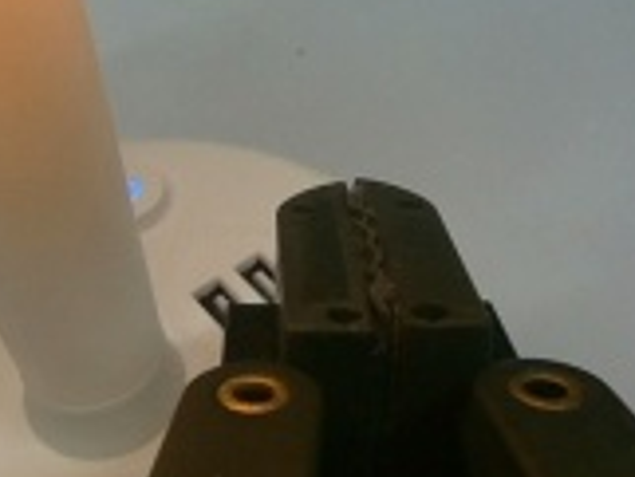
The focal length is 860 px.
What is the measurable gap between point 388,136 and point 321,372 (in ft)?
0.455

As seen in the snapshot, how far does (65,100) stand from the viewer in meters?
0.082

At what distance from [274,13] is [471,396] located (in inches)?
7.45

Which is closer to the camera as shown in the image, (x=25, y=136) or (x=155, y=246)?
(x=25, y=136)

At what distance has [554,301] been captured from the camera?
0.176m

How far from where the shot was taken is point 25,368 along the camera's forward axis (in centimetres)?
11.3

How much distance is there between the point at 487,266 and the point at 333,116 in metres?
0.058

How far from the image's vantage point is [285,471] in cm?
6.2

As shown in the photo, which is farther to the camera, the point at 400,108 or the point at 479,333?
the point at 400,108

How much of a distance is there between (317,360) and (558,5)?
0.643 feet

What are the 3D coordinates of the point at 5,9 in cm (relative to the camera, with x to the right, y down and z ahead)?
(-2.7, -2.0, 7.2)

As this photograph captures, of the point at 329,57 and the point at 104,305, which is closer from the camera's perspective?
the point at 104,305

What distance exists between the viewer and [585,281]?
0.589 ft

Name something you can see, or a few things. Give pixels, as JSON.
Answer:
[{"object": "small lit button", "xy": [136, 183]}]

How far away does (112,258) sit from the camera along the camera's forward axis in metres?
0.101

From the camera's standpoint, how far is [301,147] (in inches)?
8.18

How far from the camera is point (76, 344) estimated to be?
4.20 inches

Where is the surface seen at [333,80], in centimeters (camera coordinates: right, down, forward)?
(0.4, -4.1, 22.4)
